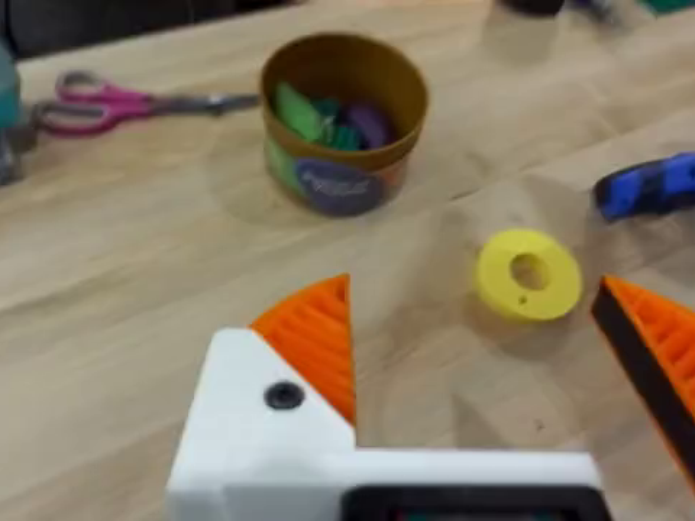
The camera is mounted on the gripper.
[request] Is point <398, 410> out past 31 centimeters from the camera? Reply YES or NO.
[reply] YES
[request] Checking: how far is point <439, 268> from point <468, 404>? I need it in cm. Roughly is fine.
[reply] Looks like 12 centimeters.
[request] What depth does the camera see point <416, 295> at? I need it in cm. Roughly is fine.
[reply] Close to 45 centimeters.
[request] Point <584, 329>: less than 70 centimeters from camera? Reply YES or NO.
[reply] YES
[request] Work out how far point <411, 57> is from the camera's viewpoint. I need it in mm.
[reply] I'd estimate 603 millimeters.
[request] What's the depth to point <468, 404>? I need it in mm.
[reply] Roughly 404 millimeters.
